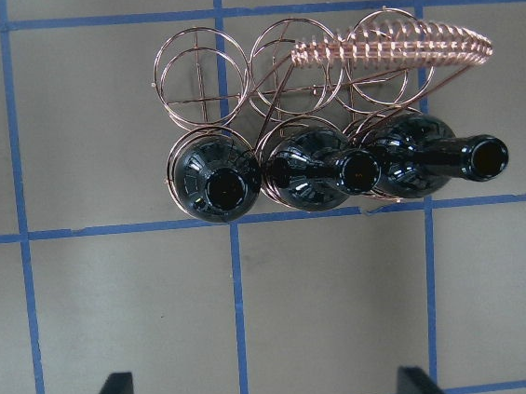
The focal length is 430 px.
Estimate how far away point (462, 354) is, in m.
0.54
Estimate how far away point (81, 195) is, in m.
0.50
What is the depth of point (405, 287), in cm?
53.0
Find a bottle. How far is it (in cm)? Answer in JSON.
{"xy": [419, 154], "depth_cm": 32.5}
